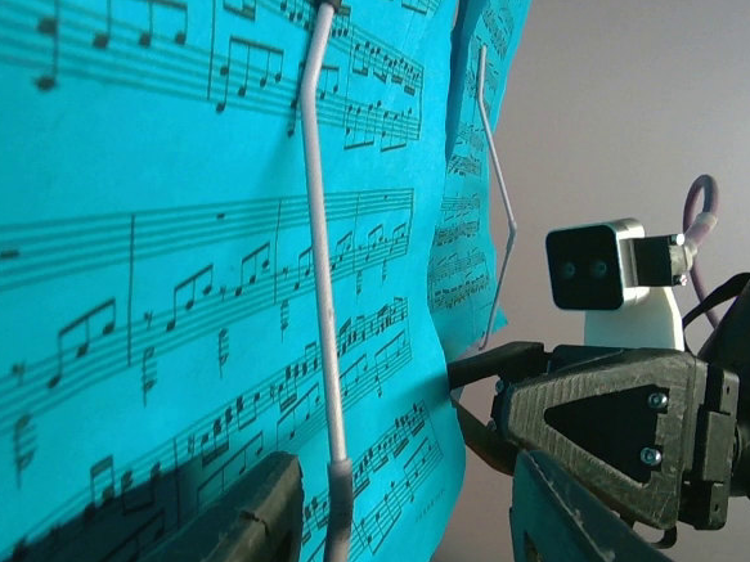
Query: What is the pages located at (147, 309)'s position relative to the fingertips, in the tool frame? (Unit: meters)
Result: 0.039 m left, 0.039 m up, 0.005 m back
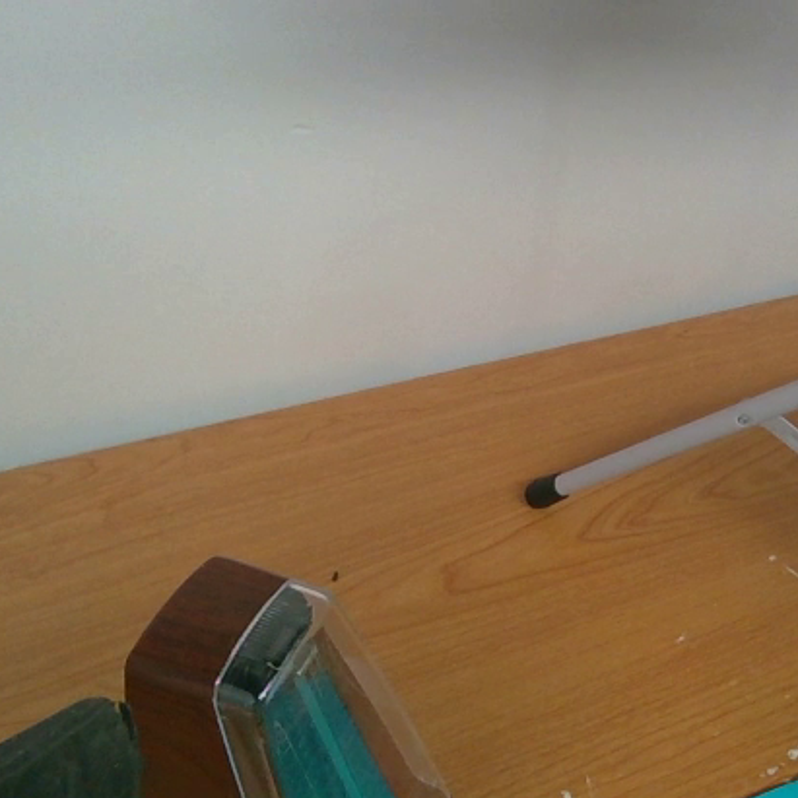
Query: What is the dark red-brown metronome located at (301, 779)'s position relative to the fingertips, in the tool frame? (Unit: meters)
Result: 0.046 m left, 0.076 m down, 0.064 m forward
